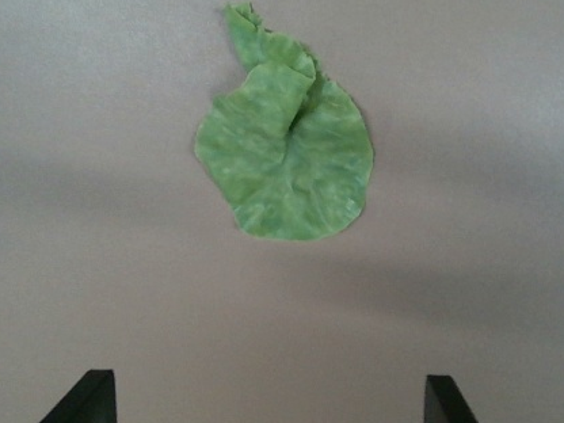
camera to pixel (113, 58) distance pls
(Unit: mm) 327 millimetres
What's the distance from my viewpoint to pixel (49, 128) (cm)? 33.8 centimetres
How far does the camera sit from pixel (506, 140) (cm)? 32.9 centimetres
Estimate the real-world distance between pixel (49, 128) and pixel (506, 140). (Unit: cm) 29.2 centimetres
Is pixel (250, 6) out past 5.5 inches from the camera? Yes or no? yes
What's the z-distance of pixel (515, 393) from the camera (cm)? 37.0 centimetres
